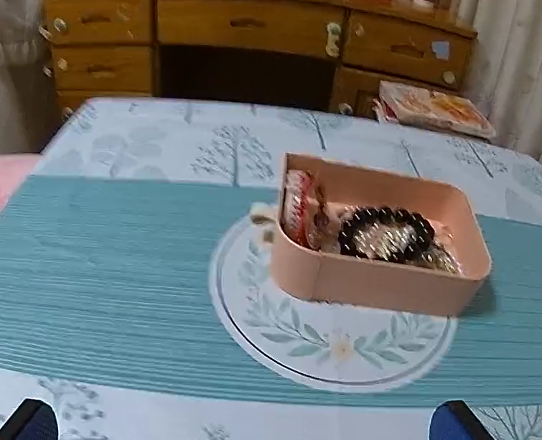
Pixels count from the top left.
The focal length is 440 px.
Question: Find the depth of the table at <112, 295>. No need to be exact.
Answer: Close to 0.32 m.

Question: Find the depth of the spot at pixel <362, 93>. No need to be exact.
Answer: Close to 1.16 m.

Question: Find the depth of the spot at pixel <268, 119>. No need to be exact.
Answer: Close to 0.56 m.

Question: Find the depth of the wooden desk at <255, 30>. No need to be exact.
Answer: Close to 1.09 m.

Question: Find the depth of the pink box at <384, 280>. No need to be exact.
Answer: Close to 0.31 m.

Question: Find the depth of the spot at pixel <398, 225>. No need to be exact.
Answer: Close to 0.39 m.

